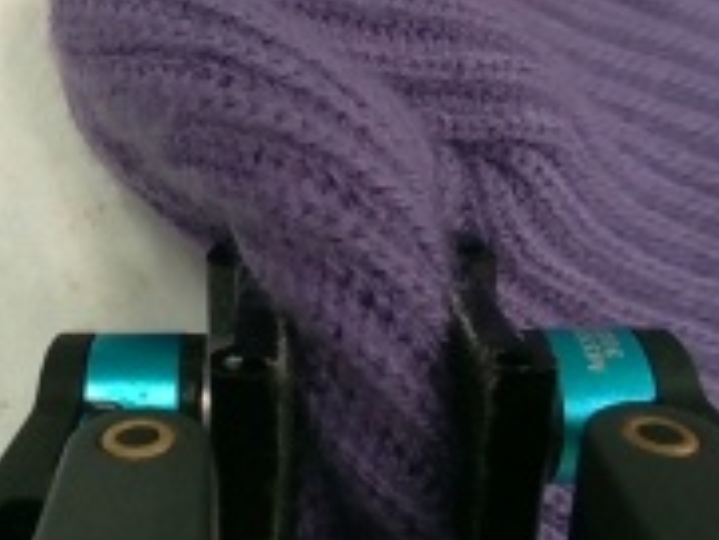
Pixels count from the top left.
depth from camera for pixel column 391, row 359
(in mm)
85mm.

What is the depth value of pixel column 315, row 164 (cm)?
8.6cm.

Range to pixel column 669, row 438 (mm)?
76mm.

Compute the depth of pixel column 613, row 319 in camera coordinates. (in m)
0.109m.

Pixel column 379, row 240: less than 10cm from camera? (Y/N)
Y.

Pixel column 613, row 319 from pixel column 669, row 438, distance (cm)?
3.4cm.

